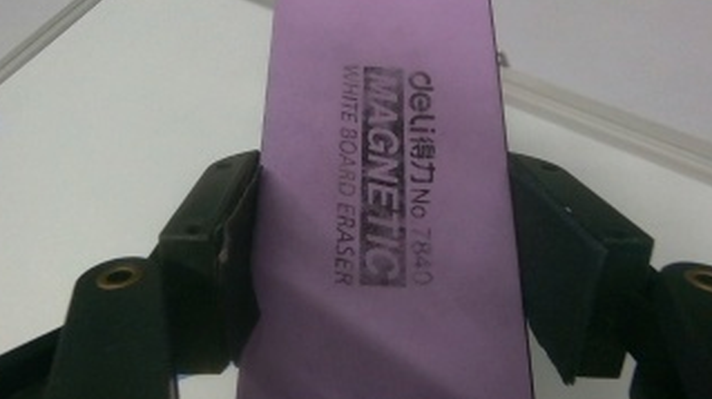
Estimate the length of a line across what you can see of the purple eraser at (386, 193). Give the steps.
Physical size ≈ 4.4 cm
Opposite edges: (260, 193), (507, 193)
Apparent size = 507 - 260 = 247 px
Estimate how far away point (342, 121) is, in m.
0.091
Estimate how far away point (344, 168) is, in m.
0.088
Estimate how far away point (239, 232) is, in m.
0.078
